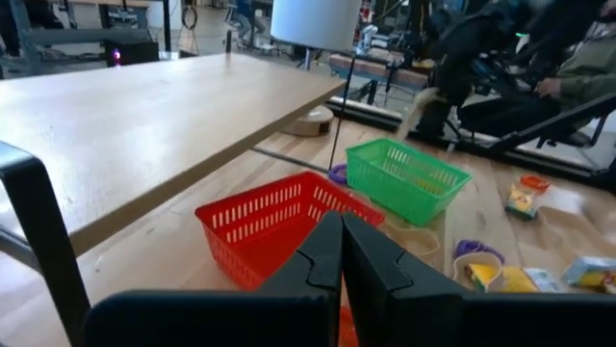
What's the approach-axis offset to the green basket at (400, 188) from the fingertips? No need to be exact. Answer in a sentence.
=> Depth-wise, along the approach, the green basket at (400, 188) lies in front of the fingers by 28 centimeters.
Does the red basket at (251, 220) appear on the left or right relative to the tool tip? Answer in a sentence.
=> For alignment with the red basket at (251, 220), the direction of travel is left.
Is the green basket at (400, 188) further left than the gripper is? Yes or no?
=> No.
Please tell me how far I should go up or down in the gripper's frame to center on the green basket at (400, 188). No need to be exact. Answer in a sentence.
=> In the gripper's frame, the vertical correction needed to align with the green basket at (400, 188) is 10 centimeters down.
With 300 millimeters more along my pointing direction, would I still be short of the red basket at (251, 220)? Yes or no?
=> No.
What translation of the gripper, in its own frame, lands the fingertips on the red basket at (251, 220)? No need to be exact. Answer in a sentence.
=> In the end effector's own frame, reaching the red basket at (251, 220) takes a move of 7 centimeters left, 10 centimeters down and 20 centimeters forward.
